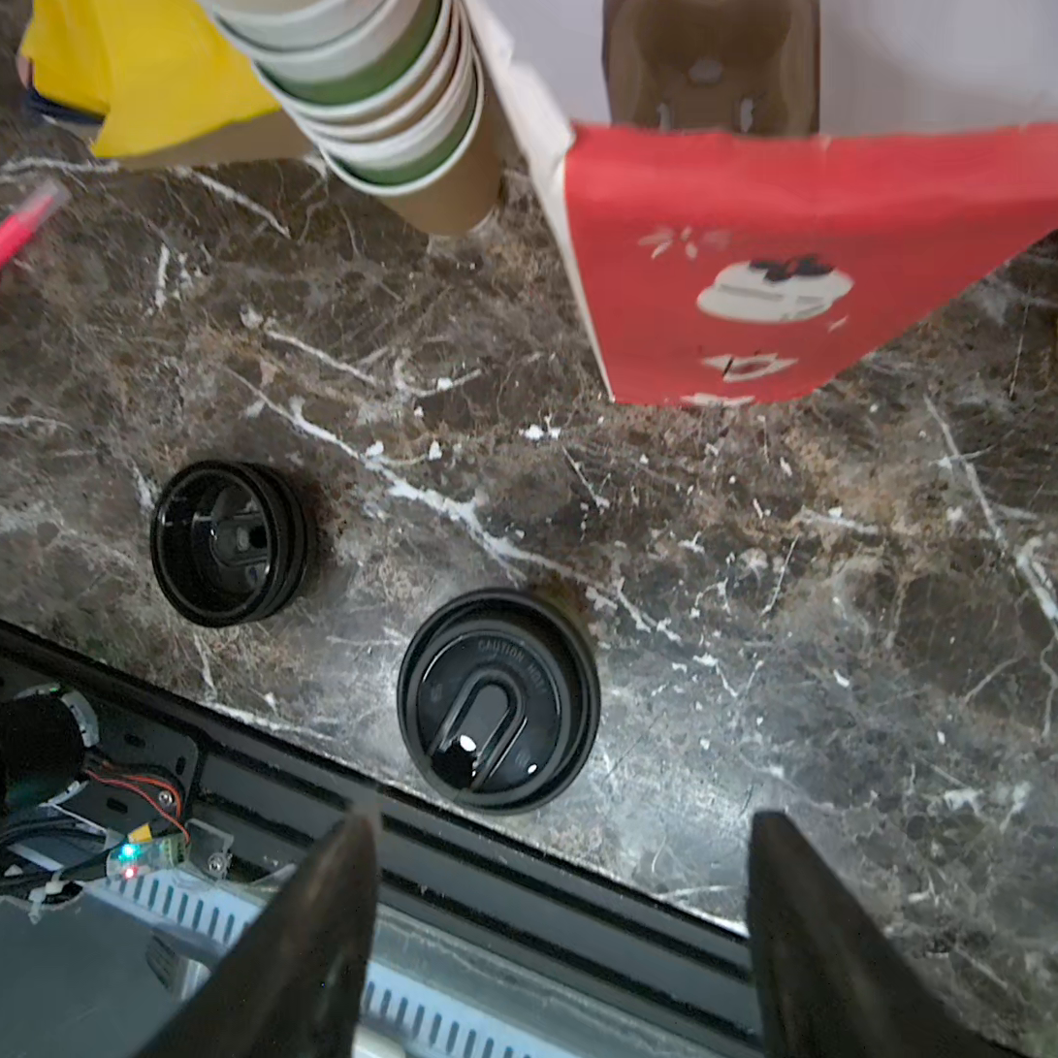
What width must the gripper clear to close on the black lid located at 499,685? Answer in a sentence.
Edge to edge, the black lid located at 499,685 spans 8.4 cm.

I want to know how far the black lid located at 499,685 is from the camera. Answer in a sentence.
The camera sees the black lid located at 499,685 at a depth of 26.8 cm.

